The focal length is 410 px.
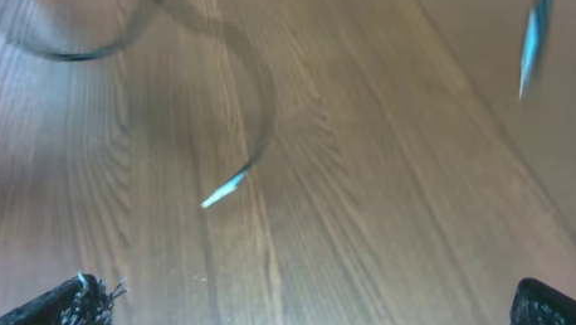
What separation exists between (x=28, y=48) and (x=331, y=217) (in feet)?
1.853

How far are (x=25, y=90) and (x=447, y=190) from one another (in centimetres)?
63.1

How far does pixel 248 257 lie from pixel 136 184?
0.179m

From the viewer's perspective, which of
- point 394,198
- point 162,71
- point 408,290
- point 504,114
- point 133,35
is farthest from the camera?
point 133,35

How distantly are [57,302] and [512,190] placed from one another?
579 millimetres

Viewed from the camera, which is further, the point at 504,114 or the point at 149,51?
the point at 149,51

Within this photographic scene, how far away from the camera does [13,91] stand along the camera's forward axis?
63.1 centimetres

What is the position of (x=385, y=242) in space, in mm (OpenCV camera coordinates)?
(121, 98, 500)

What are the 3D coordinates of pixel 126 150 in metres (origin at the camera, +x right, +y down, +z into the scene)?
(-0.220, -0.017, 0.572)

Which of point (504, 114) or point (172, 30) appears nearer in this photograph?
point (504, 114)

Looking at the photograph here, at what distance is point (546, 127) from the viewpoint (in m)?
0.514

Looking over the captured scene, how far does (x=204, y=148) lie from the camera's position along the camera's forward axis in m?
0.574

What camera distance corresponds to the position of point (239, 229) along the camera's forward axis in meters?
0.508

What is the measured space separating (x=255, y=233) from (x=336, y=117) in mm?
215

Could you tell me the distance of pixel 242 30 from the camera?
713mm

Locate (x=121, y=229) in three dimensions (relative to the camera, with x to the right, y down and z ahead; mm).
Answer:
(-200, 81, 508)

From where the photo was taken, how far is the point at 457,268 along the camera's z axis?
0.481m

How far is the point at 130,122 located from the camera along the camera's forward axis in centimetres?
59.9

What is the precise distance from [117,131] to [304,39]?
337mm

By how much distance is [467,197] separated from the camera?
0.535 m

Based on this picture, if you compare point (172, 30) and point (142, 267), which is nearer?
point (142, 267)

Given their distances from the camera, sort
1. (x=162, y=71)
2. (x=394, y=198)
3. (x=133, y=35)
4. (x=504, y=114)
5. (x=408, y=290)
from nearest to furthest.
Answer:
(x=408, y=290) → (x=394, y=198) → (x=504, y=114) → (x=162, y=71) → (x=133, y=35)

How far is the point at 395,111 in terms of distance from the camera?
614mm
